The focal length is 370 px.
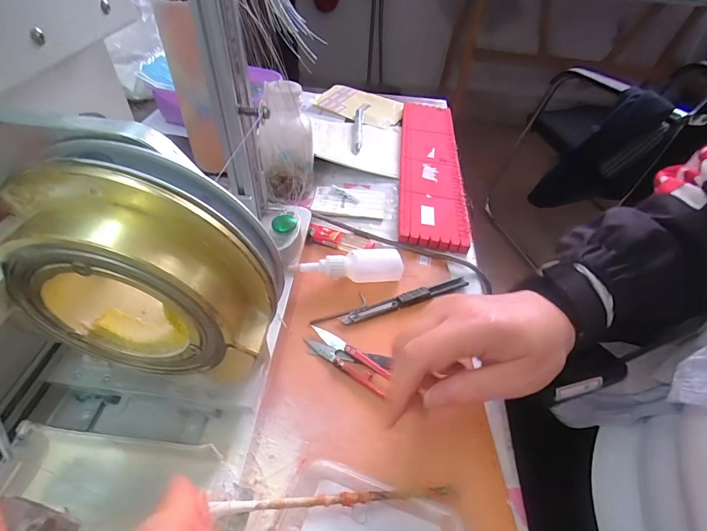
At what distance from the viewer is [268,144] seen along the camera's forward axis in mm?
405

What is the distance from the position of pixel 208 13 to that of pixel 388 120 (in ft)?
1.312

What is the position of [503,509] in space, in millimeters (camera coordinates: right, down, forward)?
(99, 161, 244)

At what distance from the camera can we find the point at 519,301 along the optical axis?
0.255m

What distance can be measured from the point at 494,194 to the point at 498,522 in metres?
1.707

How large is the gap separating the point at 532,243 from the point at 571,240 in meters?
1.609

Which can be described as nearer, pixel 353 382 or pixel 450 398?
pixel 450 398

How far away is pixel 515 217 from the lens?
1823mm

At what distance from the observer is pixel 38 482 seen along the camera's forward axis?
0.224 meters

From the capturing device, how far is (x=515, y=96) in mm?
1787

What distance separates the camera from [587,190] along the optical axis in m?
1.009

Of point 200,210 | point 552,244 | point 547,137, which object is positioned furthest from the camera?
point 552,244

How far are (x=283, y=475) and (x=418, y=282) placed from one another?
21.6 cm

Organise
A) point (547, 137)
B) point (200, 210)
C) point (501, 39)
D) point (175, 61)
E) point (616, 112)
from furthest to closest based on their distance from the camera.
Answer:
point (501, 39) → point (547, 137) → point (616, 112) → point (175, 61) → point (200, 210)

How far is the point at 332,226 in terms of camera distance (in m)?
0.418

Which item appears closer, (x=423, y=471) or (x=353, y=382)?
(x=423, y=471)

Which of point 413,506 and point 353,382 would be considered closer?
point 413,506

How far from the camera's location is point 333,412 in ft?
0.924

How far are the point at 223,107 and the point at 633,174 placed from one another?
3.369ft

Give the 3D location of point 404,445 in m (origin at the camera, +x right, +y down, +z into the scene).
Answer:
(0.037, 0.129, 0.264)

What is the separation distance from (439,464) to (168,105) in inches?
21.59

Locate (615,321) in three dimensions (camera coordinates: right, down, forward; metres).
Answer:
(0.184, 0.040, 0.260)

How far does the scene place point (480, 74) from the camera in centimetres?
158.8
